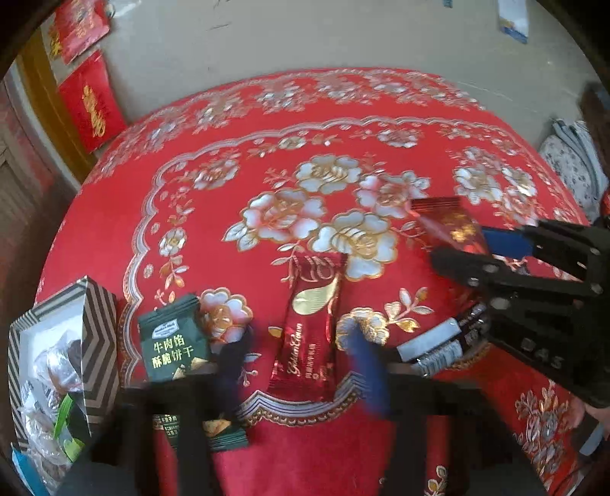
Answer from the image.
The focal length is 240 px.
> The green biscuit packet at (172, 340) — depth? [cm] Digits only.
11.6
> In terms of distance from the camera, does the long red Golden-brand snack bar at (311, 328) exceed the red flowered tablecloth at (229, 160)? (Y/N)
N
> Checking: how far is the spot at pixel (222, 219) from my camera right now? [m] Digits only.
0.173
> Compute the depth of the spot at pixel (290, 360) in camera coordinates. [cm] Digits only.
11.2
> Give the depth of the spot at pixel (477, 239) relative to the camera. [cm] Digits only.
11.6
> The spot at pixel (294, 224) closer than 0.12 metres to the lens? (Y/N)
N
